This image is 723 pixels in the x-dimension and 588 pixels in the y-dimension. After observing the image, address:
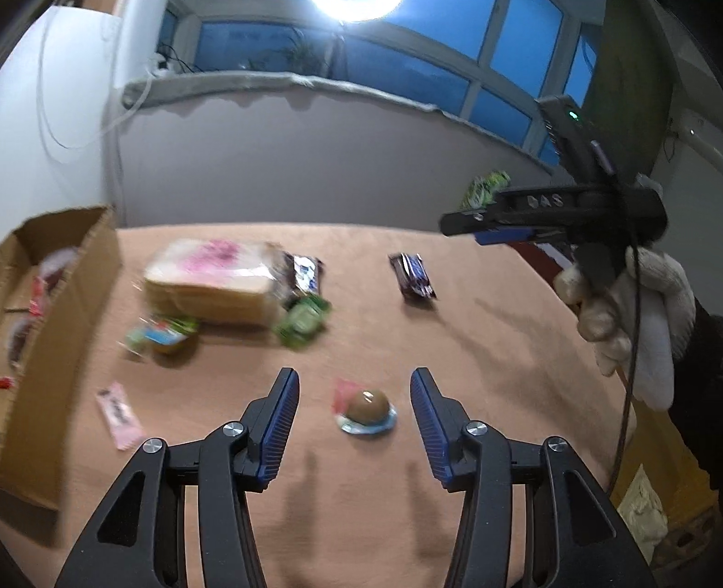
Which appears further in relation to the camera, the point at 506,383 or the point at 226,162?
the point at 226,162

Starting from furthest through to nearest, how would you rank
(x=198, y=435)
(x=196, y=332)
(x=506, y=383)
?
1. (x=506, y=383)
2. (x=196, y=332)
3. (x=198, y=435)

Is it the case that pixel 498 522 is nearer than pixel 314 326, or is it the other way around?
pixel 498 522

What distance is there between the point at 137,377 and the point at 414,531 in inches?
8.09

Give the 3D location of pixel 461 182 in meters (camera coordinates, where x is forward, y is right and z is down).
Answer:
(0.880, 0.343, -0.384)

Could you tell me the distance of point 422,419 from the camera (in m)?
0.09

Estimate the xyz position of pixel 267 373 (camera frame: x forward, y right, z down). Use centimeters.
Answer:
(18.4, -6.5, 5.5)

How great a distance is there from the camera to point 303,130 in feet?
2.02

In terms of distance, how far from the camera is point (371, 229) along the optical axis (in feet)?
1.24

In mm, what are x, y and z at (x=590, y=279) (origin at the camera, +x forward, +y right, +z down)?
(153, 163, -11)

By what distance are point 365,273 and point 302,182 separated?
0.52m

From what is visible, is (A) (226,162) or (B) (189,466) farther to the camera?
(A) (226,162)

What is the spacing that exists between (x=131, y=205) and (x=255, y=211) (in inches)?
14.72

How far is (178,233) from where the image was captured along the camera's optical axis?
27.3cm

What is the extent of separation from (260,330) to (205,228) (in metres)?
0.17

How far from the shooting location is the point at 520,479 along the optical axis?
0.198 feet

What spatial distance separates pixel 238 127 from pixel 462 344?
665mm

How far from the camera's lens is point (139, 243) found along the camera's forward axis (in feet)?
0.80

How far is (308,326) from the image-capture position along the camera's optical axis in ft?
0.70

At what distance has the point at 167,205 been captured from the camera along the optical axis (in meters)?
0.60

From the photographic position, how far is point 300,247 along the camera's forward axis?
1.003ft

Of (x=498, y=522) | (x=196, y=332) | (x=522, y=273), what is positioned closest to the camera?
(x=498, y=522)

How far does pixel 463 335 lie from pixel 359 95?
0.64m
